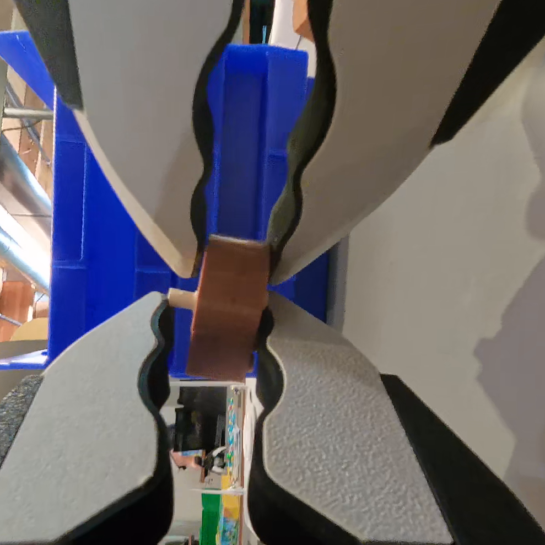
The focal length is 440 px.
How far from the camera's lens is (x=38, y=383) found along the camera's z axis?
8.3 centimetres

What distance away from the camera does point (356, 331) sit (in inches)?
9.87

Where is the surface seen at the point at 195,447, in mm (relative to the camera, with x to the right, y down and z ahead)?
(-663, 1495, 3558)

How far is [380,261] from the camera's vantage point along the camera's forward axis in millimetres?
228

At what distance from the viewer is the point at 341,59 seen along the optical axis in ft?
0.270

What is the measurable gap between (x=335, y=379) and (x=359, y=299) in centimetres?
16.1

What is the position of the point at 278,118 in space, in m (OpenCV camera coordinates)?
(0.001, -0.092, 0.288)

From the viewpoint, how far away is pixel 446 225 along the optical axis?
175 mm

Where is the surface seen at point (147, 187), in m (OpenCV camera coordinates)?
(-0.027, -0.018, 0.096)

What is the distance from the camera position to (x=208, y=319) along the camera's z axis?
0.357 feet

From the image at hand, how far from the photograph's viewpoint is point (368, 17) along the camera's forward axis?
7.9 centimetres

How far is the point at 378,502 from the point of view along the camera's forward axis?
67 millimetres

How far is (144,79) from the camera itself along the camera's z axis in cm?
8.1
